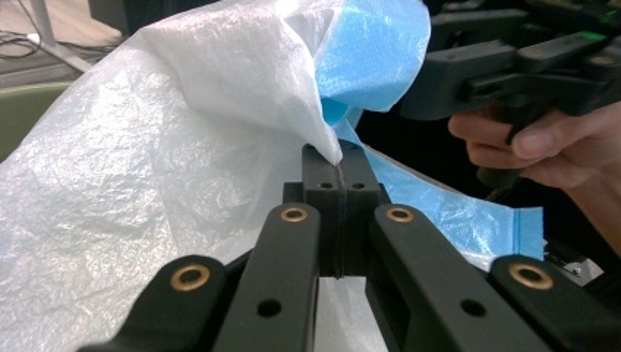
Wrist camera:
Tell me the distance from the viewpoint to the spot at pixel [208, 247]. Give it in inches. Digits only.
5.4
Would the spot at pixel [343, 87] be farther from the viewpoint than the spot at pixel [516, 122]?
no
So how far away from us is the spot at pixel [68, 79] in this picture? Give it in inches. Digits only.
61.1
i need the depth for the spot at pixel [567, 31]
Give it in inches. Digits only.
5.6
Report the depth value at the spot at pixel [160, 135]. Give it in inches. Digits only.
5.6
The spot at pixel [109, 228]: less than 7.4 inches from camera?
yes
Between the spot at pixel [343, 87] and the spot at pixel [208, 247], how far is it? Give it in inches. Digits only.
3.4
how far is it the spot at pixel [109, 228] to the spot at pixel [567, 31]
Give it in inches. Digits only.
8.6
